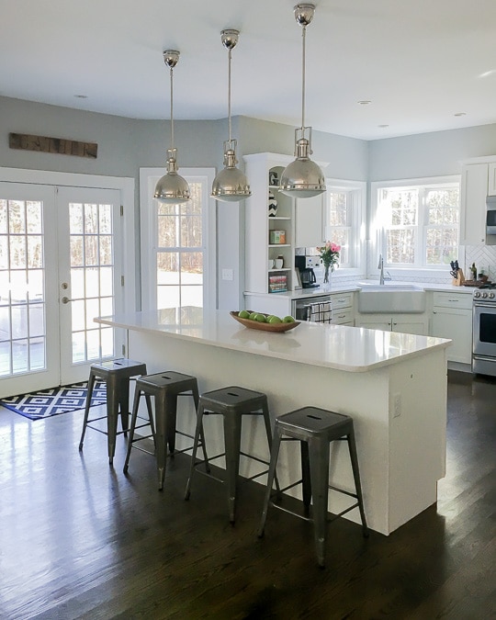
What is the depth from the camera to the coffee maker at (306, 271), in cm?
689.5
